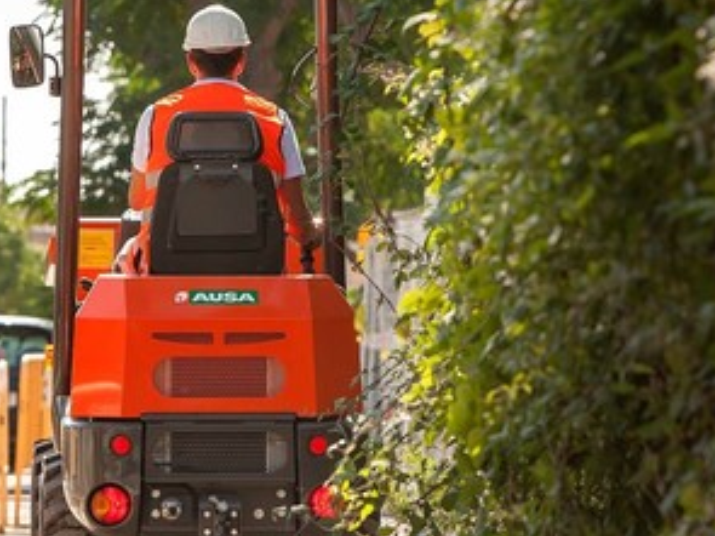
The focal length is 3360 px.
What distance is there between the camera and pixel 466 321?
652cm

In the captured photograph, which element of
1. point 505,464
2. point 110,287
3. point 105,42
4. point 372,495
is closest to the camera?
point 505,464

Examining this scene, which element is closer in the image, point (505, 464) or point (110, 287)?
point (505, 464)

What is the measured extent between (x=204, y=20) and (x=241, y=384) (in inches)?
53.4

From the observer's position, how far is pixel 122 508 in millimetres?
12311

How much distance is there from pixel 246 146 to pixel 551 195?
6.42 m

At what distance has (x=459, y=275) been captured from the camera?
676cm

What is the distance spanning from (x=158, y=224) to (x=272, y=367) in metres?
0.77

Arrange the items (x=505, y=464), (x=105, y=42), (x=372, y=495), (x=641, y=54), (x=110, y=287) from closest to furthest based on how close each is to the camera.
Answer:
(x=641, y=54), (x=505, y=464), (x=372, y=495), (x=110, y=287), (x=105, y=42)

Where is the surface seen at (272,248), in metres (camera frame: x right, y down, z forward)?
(-0.31, -0.07, 12.21)

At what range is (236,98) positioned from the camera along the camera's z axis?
11.9 m

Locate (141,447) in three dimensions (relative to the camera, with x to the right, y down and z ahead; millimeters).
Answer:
(-793, 660, 12329)

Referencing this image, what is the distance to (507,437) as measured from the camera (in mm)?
6048

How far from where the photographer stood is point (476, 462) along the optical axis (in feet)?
21.9

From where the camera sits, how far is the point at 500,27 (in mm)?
5885

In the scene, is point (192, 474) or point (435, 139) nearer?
point (435, 139)

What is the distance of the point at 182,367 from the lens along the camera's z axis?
12336 mm

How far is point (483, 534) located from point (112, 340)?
5551 mm

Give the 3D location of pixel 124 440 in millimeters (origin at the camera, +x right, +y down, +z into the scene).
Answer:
(-856, 633, 12327)

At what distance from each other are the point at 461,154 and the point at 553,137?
3.56ft

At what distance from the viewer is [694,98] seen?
4865 millimetres

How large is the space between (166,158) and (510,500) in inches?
213

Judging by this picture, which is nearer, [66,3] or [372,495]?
[372,495]
